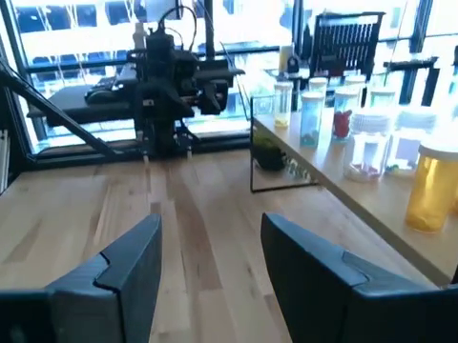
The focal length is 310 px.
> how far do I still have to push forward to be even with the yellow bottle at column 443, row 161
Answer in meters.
0.086
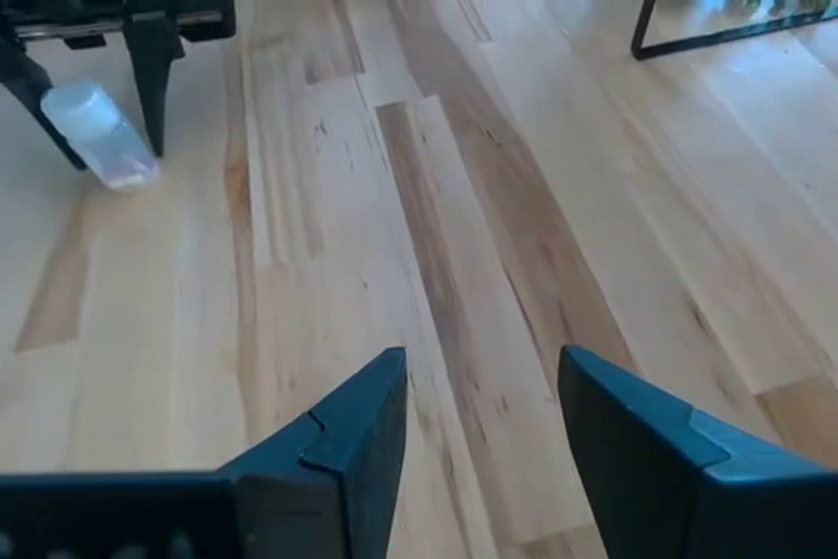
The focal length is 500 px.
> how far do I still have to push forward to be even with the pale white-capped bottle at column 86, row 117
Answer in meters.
0.183
